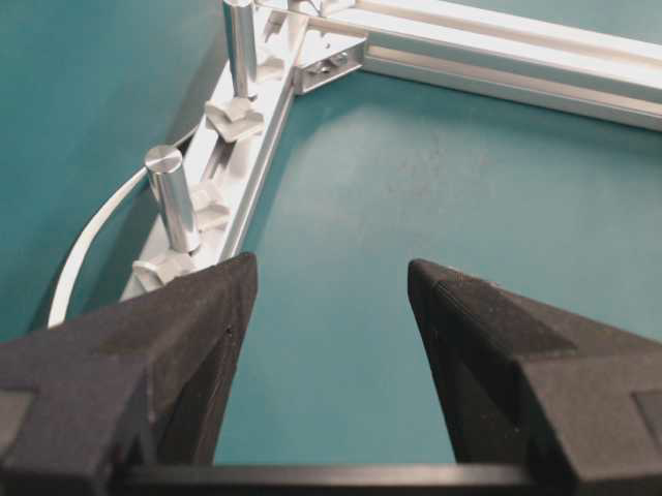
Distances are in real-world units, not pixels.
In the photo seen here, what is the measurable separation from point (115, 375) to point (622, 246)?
0.883 ft

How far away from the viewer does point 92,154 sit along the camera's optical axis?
0.313 metres

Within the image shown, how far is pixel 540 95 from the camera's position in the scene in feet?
1.084

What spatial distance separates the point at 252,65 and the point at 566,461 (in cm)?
23.3

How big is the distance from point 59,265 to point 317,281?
0.111 metres

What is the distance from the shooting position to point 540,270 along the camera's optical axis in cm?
29.0

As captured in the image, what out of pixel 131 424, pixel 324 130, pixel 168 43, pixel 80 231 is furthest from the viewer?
pixel 168 43

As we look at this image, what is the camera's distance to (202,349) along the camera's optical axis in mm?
112

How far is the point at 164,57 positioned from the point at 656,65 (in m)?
0.248

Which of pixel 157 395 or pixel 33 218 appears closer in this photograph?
pixel 157 395

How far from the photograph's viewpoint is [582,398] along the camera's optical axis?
0.087 meters

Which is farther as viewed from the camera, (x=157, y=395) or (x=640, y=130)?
(x=640, y=130)

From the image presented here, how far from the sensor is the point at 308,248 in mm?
291

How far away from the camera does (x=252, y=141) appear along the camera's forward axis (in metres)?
0.284

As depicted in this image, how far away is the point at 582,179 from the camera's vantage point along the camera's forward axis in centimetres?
31.7

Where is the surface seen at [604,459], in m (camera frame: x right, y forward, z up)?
(0.032, 0.074, -0.025)

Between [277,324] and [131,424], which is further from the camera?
[277,324]

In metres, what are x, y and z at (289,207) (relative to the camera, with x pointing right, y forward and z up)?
(-0.014, 0.301, 0.017)

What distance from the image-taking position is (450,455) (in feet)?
0.812

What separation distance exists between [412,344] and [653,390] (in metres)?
0.185

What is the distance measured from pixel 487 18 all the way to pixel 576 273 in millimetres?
132

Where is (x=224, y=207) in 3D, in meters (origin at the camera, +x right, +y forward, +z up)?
(-0.037, 0.258, 0.014)

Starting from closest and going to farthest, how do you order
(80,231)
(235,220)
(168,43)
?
(235,220) → (80,231) → (168,43)
